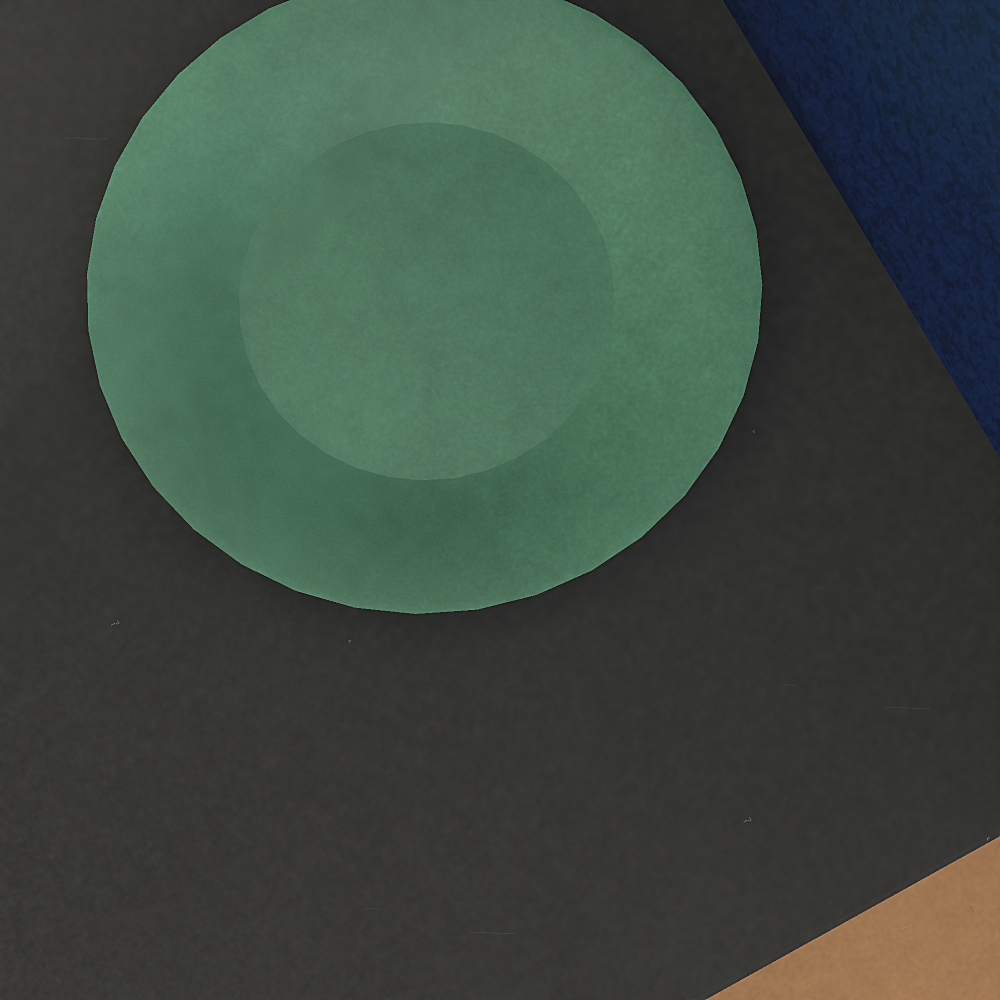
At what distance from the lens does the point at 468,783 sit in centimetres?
57.5

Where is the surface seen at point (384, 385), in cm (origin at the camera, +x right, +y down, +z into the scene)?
(-3.9, -3.9, 60.0)

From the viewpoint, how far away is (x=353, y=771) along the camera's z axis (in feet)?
1.890

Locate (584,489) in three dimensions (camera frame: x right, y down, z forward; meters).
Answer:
(0.028, -0.003, 0.583)

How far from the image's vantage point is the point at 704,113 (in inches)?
23.71

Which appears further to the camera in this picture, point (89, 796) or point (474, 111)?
point (474, 111)

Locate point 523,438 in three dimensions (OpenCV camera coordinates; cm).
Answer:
(0.8, -2.1, 59.6)

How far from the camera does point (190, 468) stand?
57.9 cm

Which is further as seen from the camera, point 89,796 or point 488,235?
point 488,235

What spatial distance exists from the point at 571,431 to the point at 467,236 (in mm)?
79

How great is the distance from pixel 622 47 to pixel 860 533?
186mm

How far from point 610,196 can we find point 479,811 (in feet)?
0.708

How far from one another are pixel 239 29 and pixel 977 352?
27.4cm

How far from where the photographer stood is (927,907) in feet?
3.814

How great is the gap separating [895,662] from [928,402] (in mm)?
91

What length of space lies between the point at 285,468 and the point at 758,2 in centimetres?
22.8

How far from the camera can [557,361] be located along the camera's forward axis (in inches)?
23.70

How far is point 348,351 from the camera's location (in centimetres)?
60.3

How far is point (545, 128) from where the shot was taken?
61.7cm

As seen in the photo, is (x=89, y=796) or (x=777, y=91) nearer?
(x=89, y=796)

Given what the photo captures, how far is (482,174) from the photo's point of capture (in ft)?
2.023
